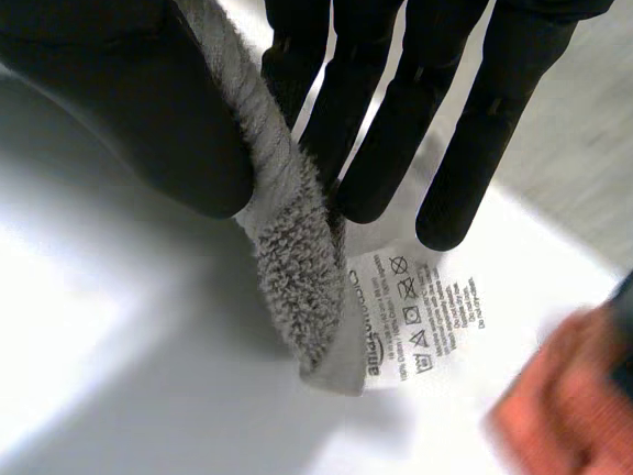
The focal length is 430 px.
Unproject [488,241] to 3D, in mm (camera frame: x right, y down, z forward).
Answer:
(158, 4, 401)

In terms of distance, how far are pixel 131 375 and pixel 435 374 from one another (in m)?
0.15

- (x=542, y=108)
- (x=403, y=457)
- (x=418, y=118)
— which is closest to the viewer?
(x=418, y=118)

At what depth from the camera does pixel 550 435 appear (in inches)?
8.28

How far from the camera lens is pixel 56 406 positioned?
0.13m

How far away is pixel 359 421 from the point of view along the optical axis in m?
0.18

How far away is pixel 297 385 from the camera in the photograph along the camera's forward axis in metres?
0.18

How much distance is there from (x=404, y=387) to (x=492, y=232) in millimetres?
256

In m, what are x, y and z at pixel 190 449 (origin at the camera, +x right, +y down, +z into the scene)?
(-0.042, 0.070, 0.142)

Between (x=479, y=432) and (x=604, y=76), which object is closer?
(x=479, y=432)

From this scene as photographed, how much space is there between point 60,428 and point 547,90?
0.57m

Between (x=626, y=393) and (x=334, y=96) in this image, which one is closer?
(x=334, y=96)

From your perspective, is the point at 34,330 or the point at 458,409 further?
the point at 458,409

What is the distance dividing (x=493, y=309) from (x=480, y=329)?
0.04m

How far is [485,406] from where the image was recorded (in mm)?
229

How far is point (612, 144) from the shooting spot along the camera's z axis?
503 millimetres

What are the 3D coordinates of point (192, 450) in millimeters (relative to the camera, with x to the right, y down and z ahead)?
(-41, 71, 142)

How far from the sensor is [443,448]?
196 millimetres

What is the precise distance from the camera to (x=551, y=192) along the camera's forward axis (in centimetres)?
54.9

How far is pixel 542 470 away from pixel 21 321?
222mm

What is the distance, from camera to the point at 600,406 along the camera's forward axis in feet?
0.64

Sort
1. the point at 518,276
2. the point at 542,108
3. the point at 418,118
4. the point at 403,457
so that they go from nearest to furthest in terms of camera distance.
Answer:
the point at 418,118
the point at 403,457
the point at 518,276
the point at 542,108
